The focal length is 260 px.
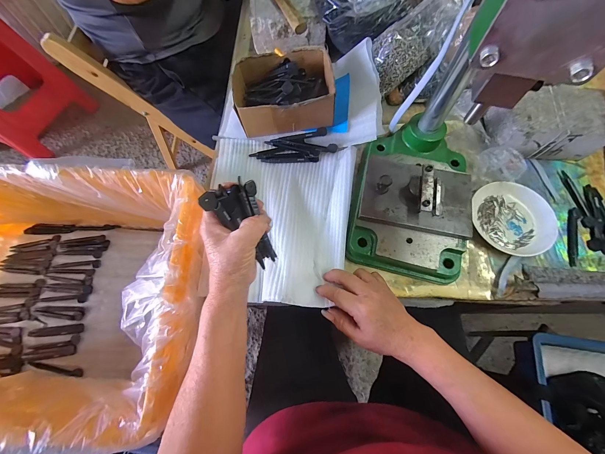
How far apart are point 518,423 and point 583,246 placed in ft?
0.959

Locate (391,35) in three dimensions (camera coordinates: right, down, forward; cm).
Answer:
(14.6, -31.6, 43.2)

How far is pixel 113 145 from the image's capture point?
42.35 inches

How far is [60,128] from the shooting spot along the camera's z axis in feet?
3.520

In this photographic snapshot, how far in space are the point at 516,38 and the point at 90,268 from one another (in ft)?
2.314

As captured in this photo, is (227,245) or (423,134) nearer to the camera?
(227,245)

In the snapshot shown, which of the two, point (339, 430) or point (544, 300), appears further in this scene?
point (544, 300)

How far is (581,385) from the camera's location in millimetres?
460

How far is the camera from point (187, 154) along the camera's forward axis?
3.556 feet

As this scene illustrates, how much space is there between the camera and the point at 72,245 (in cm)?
55.4

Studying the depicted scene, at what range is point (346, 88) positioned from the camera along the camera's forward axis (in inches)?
18.72

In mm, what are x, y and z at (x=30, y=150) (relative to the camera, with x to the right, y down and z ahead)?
(-984, -277, 947)

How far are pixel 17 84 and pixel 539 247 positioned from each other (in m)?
1.866

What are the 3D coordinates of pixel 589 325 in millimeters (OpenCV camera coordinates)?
(877, 301, 799)

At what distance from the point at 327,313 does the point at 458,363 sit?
0.152 metres

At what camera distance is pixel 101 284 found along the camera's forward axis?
1.715 feet

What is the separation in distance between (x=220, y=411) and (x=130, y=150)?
1.148m

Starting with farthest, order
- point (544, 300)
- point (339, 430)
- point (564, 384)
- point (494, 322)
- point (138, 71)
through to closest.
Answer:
point (494, 322) > point (138, 71) > point (564, 384) > point (544, 300) > point (339, 430)

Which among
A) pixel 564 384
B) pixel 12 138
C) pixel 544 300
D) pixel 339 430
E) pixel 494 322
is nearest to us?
pixel 339 430

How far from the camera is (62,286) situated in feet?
1.695

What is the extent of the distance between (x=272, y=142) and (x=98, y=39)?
47.8cm

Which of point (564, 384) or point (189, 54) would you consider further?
point (189, 54)

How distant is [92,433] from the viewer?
0.284 metres
